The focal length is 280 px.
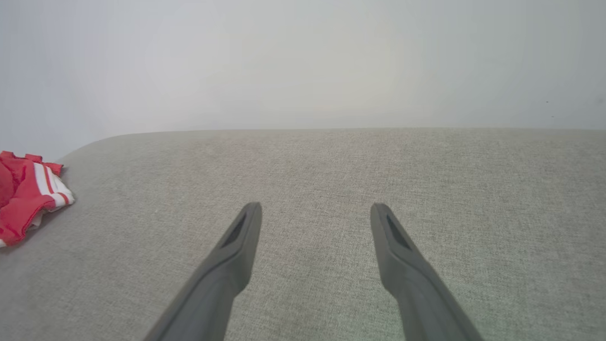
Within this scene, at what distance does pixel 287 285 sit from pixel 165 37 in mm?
573

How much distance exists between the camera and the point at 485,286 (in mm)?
151

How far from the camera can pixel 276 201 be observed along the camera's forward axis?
0.24m

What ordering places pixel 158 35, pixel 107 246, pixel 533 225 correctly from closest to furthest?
pixel 533 225, pixel 107 246, pixel 158 35

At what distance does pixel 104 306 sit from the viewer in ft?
0.65

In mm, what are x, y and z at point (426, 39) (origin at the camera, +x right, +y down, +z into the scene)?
(182, -193, 392)

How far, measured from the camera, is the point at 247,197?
0.26m

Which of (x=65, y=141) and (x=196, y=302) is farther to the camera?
(x=65, y=141)

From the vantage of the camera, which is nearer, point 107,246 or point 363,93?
point 107,246

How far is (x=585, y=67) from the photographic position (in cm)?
34.2

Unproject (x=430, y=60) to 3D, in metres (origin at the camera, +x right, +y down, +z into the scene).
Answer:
(0.195, -0.168, 0.408)

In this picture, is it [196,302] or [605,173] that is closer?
[196,302]

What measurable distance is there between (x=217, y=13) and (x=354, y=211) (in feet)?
1.48

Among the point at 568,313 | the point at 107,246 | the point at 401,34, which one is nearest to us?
the point at 568,313

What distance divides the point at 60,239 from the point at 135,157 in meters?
0.15

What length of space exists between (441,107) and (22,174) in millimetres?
601

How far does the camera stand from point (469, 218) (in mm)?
188

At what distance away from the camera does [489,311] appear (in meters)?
0.14

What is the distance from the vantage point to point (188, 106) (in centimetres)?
65.3

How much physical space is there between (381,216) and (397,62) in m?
0.40

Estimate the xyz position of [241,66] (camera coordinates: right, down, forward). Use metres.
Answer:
(-0.119, -0.202, 0.534)

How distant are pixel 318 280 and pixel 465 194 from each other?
128mm

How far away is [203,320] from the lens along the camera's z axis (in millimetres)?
67
